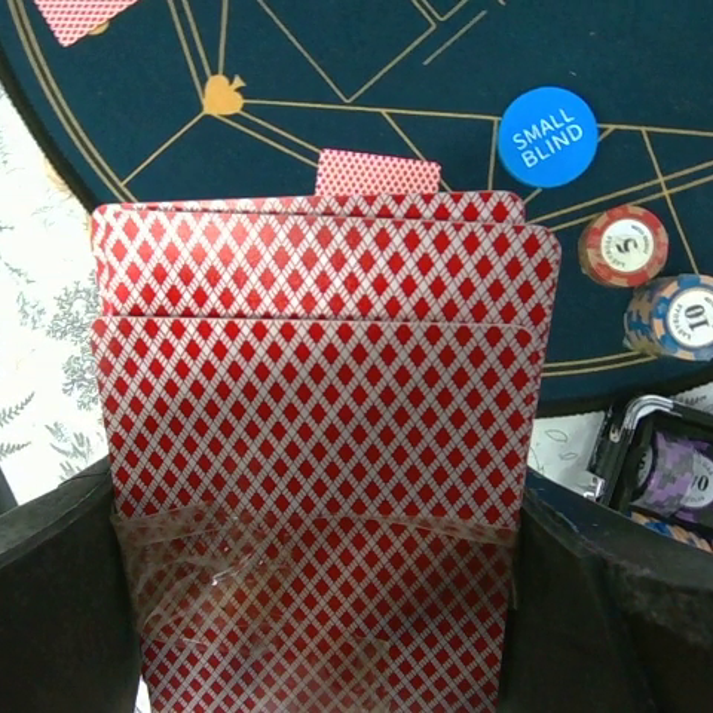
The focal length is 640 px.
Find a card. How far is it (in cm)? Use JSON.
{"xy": [354, 174], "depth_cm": 33.5}
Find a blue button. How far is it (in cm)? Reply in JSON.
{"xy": [547, 140], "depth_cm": 32.6}
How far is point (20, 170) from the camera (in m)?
0.346
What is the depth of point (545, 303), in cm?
8.8
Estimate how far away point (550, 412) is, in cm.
34.1
